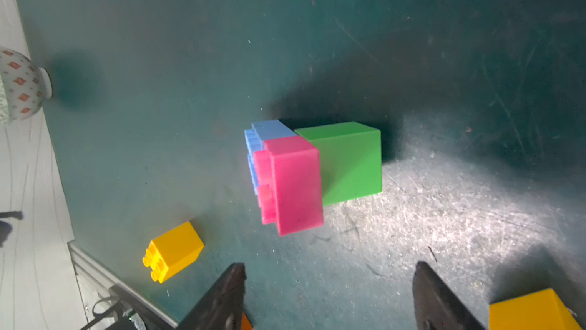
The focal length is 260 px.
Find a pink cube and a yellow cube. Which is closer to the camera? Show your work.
Pink cube: at (288, 161), depth: about 10.6 cm
Yellow cube: at (173, 250), depth: about 26.3 cm
Comparison: 10.6 < 26.3
Closer: pink cube
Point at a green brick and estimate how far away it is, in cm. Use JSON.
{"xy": [347, 143], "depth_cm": 12.8}
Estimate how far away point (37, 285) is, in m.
0.537
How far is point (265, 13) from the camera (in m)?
0.187
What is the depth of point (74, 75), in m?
0.400
